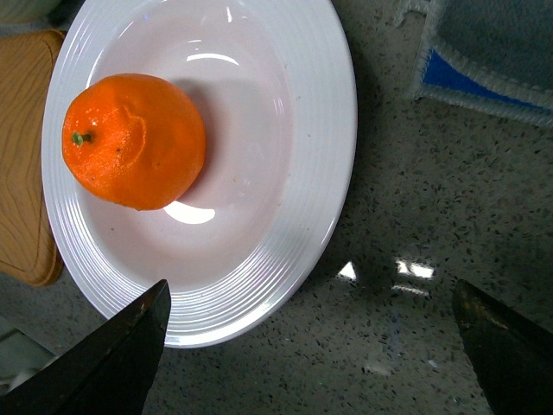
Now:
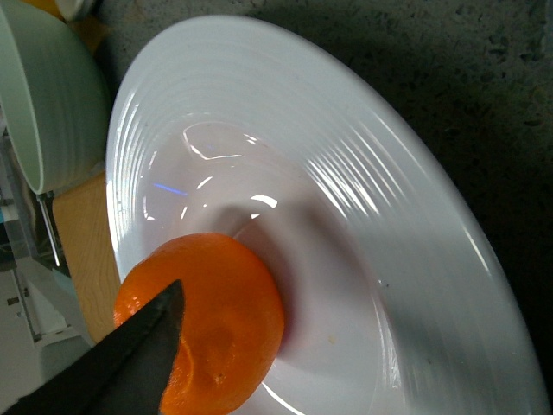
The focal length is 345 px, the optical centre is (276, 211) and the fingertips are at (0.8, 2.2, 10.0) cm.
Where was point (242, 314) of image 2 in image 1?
[185, 133]
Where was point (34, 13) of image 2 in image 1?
out of view
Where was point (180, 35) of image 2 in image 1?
out of view
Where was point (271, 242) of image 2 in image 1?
[212, 105]
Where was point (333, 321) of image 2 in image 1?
[241, 163]
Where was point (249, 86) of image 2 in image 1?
out of view
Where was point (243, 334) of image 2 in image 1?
[182, 144]
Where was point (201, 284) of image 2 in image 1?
[163, 99]
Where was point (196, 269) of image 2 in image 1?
[160, 90]
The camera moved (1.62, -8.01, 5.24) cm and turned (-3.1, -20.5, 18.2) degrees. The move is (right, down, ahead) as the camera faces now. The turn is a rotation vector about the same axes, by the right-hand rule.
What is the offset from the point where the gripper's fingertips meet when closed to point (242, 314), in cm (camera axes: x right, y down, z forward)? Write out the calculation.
Match in image 1: (185, 133)
Lens distortion: small
With the camera's turn undone = (185, 133) rotated by (3.1, 20.5, -18.2) degrees = (286, 129)
Parallax in y = 129 - 314 = -185 px
Pixels from centre = 129 - 211 = -82 px
Depth = (focal length × move down - pixels from centre × move ahead) / parallax = (345 × (-8.01) - (-82) × 5.24) / (-185) = (-2763.45 - (-429.68)) / (-185) = -2333.77 / (-185) = 12.6 cm
Right of the camera = (x - centre x) × depth / focal length = (242 - 276) × 12.6 / 345 = -1.2 cm
Down from the camera = (y - centre y) × depth / focal length = (314 - 211) × 12.6 / 345 = 3.8 cm
Offset = (right, down, depth) - fingertips = (-1.2, 3.8, 12.6) - (0.8, 2.2, 10.0) = (-2.0, 1.6, 2.6) cm
If I closed now, would that point be between the fingertips? no
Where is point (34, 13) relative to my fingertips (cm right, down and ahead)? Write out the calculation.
Match in image 1: out of view, so can't triangulate
Depth by eye ≈ 21.2 cm
Right of the camera ≈ -15.1 cm
Down from the camera ≈ -12.3 cm
Offset = (right, down, depth) - fingertips = (-15.1, -12.3, 21.2) - (0.8, 2.2, 10.0) = (-15.9, -14.5, 11.2) cm
If I closed now, would that point be between the fingertips? no
